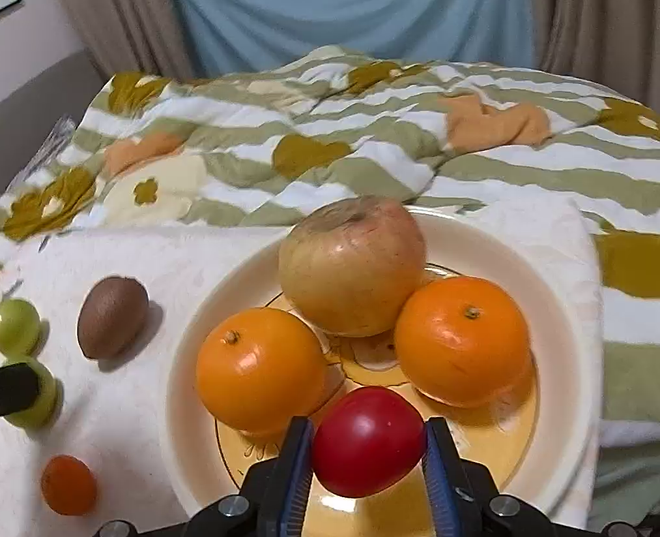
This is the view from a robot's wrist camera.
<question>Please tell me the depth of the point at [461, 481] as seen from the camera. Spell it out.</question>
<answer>Three inches.</answer>
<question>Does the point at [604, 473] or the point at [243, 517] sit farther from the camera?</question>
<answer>The point at [604, 473].</answer>
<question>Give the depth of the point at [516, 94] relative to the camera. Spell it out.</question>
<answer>Thirty-two inches.</answer>
